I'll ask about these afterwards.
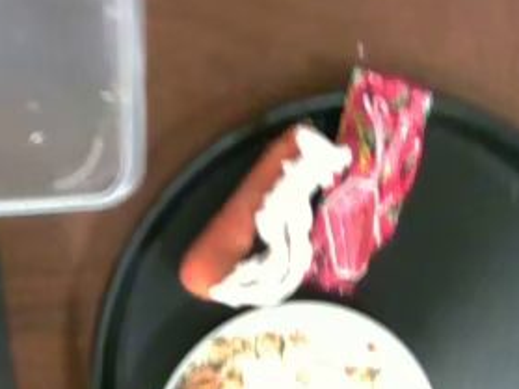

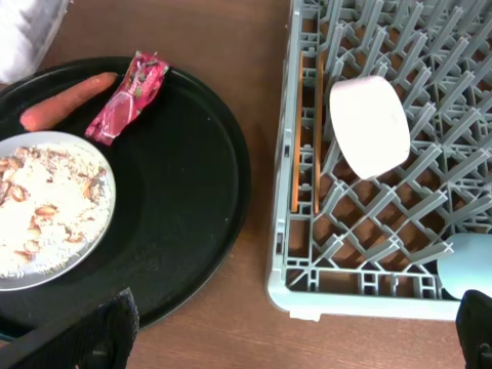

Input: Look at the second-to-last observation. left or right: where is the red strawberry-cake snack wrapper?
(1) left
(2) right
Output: 2
